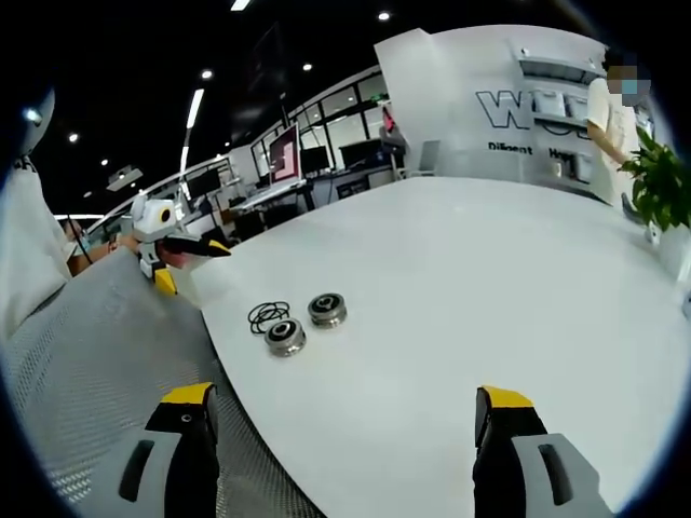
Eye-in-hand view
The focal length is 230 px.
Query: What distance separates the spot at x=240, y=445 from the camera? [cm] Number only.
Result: 13.9
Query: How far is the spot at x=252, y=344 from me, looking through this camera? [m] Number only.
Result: 0.238
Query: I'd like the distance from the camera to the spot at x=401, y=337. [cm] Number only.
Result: 20.6
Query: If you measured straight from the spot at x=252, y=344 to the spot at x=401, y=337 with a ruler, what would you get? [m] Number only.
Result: 0.165
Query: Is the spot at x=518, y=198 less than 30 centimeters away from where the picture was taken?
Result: No
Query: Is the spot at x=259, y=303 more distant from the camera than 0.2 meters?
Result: Yes
